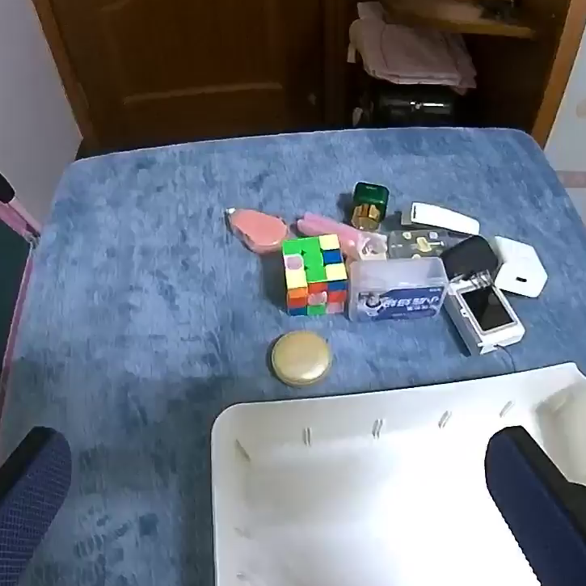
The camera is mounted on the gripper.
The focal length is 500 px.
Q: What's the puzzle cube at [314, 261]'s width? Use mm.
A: 55 mm
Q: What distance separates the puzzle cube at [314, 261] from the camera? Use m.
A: 0.449 m from the camera.
